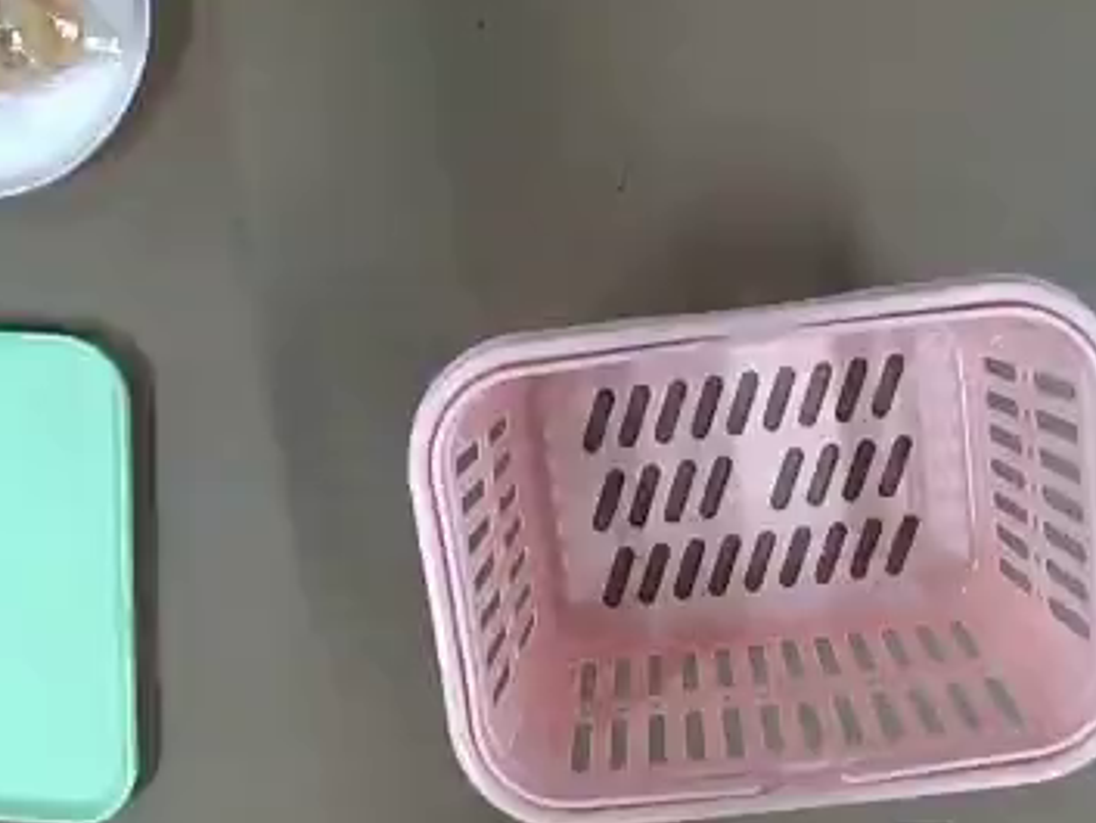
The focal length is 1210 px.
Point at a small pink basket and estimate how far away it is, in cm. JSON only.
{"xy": [780, 557], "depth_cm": 61.9}
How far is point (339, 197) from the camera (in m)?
0.596
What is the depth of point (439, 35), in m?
0.581
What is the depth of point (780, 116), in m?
0.582
